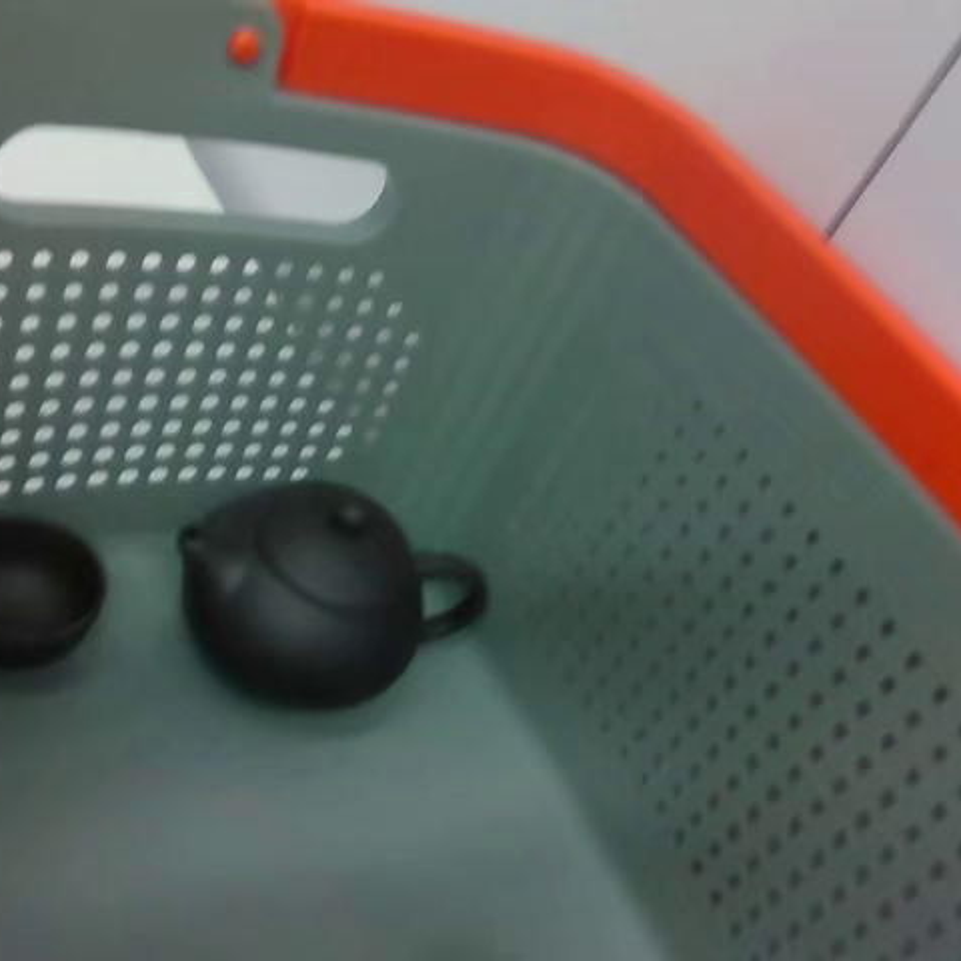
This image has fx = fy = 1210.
**Question:** Please work out how wide the black teapot is. Measure in centimeters.
**Answer:** Around 7.2 cm.

**Question:** Depth estimate for the black teapot, please. Measure in centimeters.
**Answer:** Around 36.7 cm.

